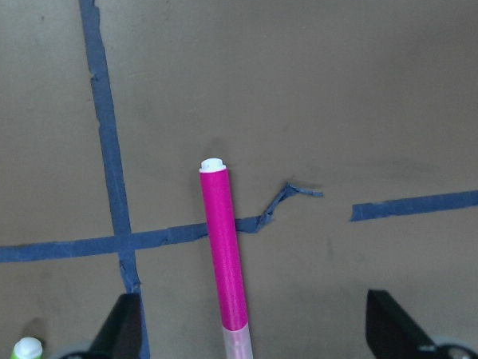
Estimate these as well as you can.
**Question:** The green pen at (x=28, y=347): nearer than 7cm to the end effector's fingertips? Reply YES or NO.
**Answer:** NO.

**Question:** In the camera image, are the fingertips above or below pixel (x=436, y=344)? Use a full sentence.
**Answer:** The fingertips appear above pixel (x=436, y=344) in the camera image.

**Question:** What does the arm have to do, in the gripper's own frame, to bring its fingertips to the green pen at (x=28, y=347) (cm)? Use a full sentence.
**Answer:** The TCP reaches the green pen at (x=28, y=347) after a tool-frame translation of 12.4cm left, 4.8cm down and 4.6cm forward.

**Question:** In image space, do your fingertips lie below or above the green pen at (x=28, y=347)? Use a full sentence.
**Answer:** In the camera image, the fingertips are above the green pen at (x=28, y=347).

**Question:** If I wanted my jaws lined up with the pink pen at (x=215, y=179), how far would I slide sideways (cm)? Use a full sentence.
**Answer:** To line the gripper up with the pink pen at (x=215, y=179), it needs to move 1.7cm left.

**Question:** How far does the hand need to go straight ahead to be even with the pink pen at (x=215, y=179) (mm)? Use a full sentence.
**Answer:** Projected onto the approach axis, the distance from the fingertips to the pink pen at (x=215, y=179) comes to 48mm.

